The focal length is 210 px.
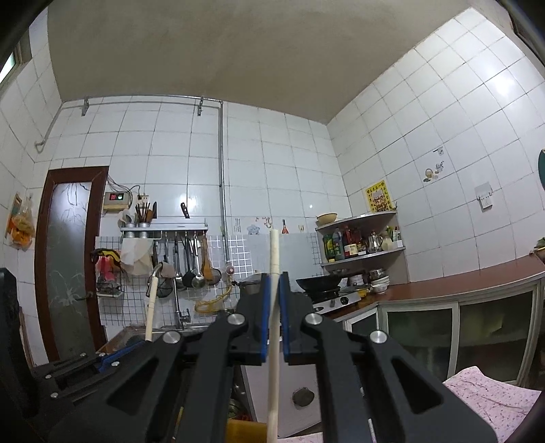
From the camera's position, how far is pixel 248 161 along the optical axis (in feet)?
5.672

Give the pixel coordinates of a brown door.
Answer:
(72, 259)

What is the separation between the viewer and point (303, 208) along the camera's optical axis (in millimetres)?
1842

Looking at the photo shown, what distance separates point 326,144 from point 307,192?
784 millimetres

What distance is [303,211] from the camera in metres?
1.837

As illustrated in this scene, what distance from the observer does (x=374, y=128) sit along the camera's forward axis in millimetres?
1762

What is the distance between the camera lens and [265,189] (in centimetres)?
171.9

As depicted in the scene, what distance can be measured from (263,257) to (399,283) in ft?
3.935

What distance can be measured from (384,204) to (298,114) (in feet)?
4.544

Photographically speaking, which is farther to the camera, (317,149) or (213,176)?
(317,149)

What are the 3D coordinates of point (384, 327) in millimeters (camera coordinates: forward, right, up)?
(1067, 698, -652)

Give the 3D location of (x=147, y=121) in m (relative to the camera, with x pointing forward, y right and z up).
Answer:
(1.406, -1.080, 0.880)

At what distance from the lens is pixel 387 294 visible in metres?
1.273

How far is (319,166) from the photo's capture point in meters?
2.105

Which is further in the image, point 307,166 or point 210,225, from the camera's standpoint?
point 307,166

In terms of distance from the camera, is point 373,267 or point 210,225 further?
point 373,267

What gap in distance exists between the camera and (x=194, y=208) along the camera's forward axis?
141.7 cm

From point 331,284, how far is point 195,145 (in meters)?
1.462
